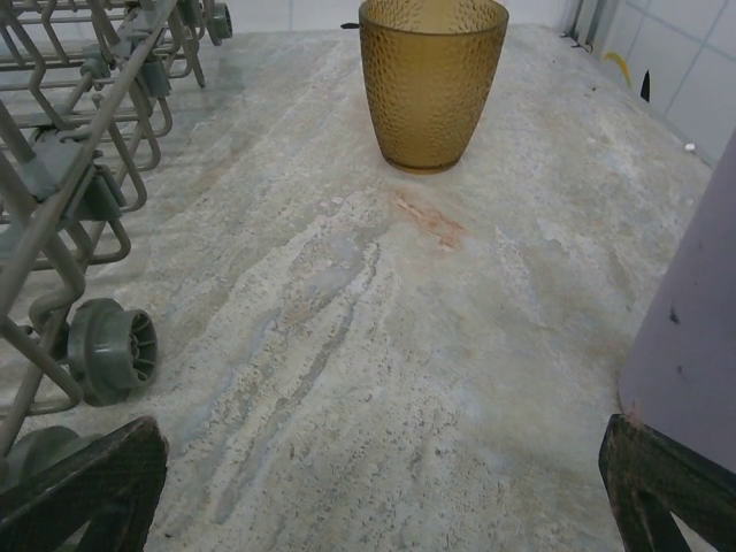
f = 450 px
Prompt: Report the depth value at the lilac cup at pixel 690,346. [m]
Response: Approx. 0.118 meters.

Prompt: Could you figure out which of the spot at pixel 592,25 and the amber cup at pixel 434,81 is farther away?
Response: The spot at pixel 592,25.

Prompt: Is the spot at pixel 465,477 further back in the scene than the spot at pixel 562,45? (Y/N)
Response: N.

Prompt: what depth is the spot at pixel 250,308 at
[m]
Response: Approx. 0.189 meters.

